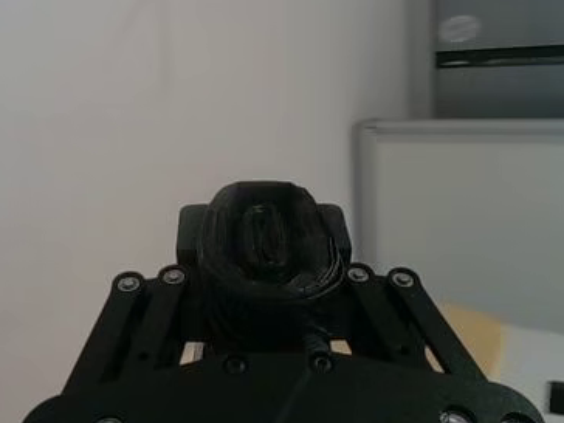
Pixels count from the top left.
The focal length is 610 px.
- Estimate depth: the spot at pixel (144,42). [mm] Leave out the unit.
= 532
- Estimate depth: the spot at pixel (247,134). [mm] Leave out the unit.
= 682
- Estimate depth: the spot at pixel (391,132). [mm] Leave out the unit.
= 962
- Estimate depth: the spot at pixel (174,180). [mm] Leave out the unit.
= 582
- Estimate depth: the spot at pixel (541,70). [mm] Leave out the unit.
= 1061
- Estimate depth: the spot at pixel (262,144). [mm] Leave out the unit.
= 713
